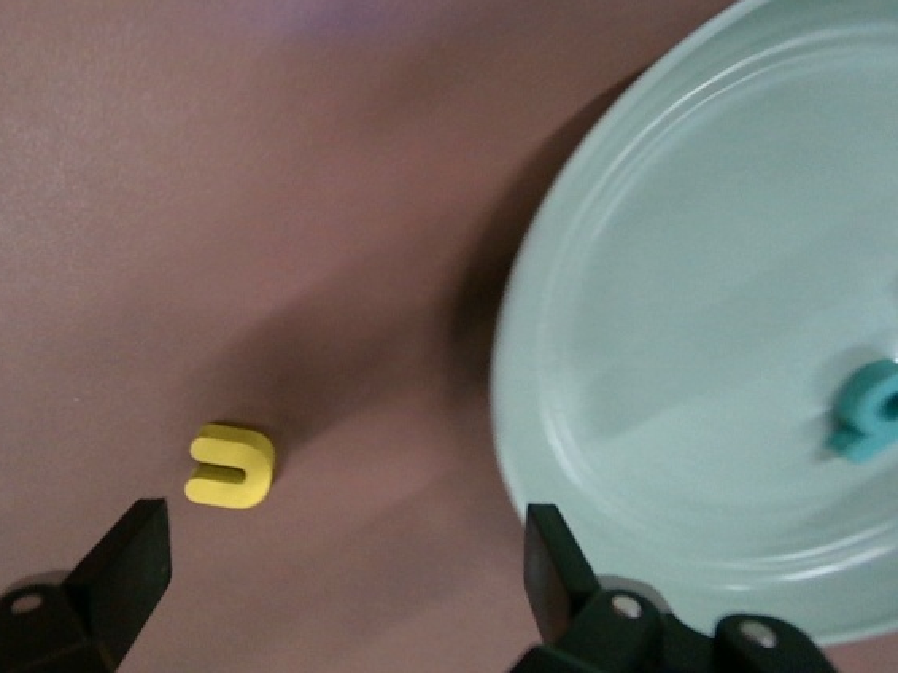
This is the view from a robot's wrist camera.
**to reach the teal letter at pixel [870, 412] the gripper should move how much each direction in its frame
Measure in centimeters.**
Right 15.6 cm / up 2.1 cm / forward 2.2 cm.

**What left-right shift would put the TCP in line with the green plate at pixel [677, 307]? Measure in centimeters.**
Right 9.2 cm.

